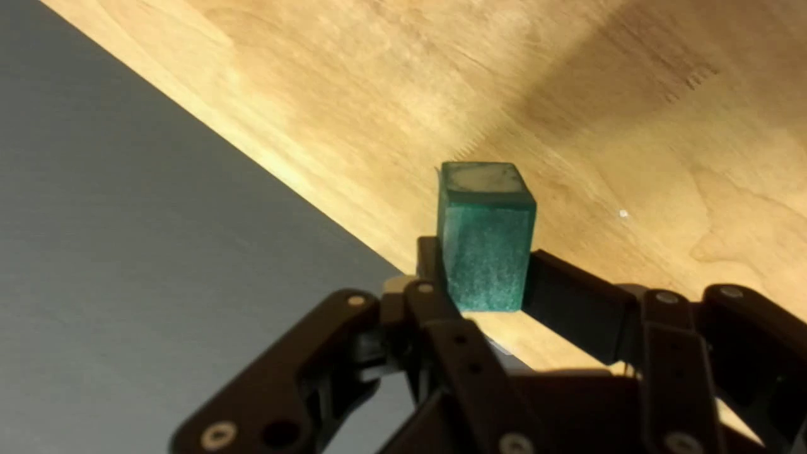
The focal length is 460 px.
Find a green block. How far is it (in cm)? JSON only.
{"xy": [486, 205], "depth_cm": 14.4}
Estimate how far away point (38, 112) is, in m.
0.362
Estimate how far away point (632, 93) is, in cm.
21.8
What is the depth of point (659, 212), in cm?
25.3
